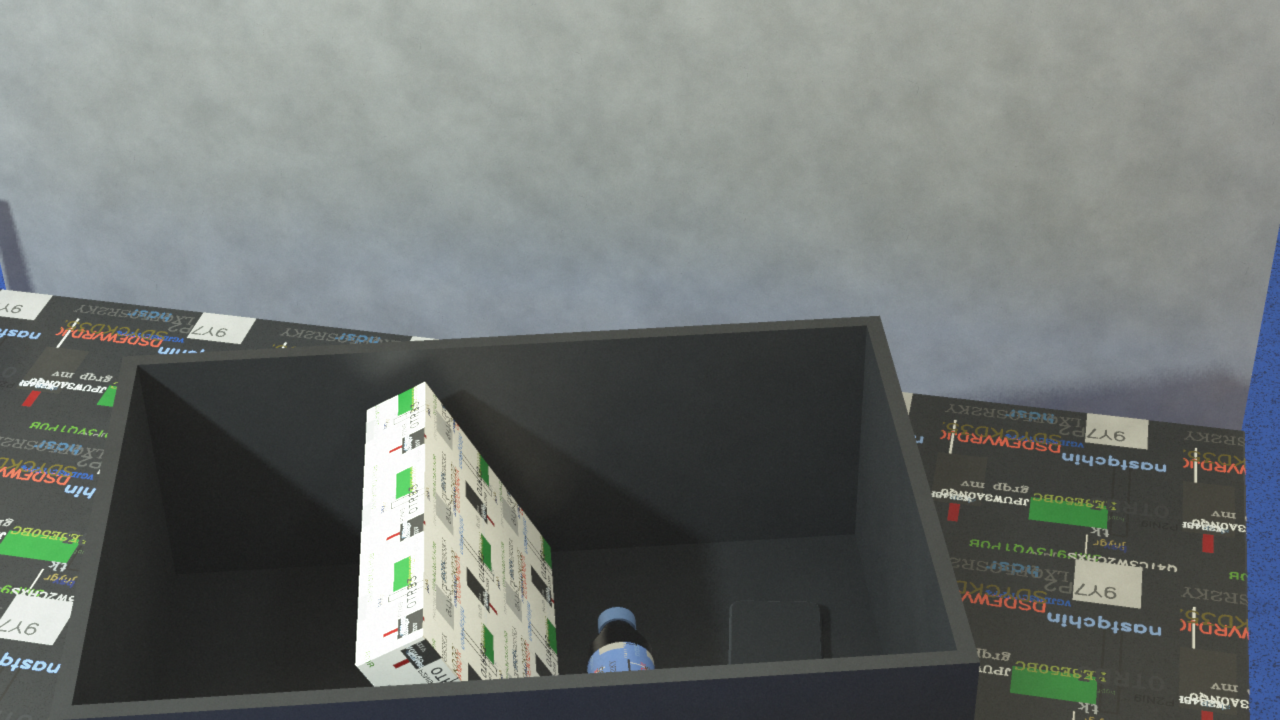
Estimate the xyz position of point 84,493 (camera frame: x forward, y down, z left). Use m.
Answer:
(1.924, 0.118, 0.490)

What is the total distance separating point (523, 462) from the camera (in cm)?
178.8

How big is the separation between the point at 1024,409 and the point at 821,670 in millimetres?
653

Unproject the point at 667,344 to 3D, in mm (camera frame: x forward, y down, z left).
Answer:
(1730, -12, -22)

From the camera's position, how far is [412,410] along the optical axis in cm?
168.5

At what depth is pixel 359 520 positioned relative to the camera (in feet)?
5.94

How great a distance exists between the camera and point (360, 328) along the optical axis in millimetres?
2272

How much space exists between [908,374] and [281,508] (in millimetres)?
676

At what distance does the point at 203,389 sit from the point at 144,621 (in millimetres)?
187

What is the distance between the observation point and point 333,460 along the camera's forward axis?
5.816 feet

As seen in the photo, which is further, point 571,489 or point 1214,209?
point 1214,209

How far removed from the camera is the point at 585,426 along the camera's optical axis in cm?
177.2

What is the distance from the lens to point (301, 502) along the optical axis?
179.6 cm

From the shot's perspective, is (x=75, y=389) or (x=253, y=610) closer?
(x=253, y=610)

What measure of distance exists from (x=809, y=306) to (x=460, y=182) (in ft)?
1.19

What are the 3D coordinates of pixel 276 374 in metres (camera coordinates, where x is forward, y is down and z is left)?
(1.719, 0.011, 0.287)

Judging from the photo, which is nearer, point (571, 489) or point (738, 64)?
point (571, 489)

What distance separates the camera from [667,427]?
1778mm

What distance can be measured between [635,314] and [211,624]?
59.5 cm

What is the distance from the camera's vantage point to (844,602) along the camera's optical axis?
179.0 centimetres

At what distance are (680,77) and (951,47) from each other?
0.25m
